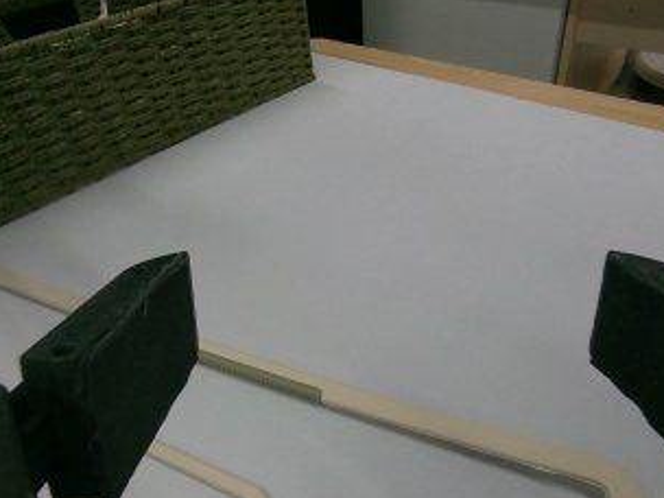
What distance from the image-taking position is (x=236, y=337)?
267 millimetres

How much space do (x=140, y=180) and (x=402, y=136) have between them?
0.761ft

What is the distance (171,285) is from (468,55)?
1.648 m

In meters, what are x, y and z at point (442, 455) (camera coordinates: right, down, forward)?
(0.047, 0.088, 0.201)

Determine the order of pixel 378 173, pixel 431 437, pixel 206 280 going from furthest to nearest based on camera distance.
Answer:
1. pixel 378 173
2. pixel 206 280
3. pixel 431 437

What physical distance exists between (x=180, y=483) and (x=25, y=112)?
0.310 metres

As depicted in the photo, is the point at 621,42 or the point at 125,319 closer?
the point at 125,319

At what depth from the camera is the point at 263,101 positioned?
50.7 centimetres

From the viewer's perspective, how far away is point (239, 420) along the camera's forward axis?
0.227m

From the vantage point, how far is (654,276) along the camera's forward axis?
0.263 feet

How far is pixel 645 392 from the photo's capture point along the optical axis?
0.270ft

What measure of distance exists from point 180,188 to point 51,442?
1.163ft

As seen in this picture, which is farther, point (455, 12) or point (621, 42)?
point (455, 12)

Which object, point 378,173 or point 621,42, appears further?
point 621,42

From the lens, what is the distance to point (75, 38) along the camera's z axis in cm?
37.1

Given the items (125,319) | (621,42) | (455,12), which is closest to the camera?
(125,319)

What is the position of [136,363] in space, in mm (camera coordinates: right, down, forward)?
(-30, 18, 74)

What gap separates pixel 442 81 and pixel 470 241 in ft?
0.870

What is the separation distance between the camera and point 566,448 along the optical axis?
0.635 feet

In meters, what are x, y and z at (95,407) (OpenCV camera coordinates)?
(-0.031, 0.021, 0.064)

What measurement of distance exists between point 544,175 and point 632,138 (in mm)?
93

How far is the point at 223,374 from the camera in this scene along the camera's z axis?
9.81 inches

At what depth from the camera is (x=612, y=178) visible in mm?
335
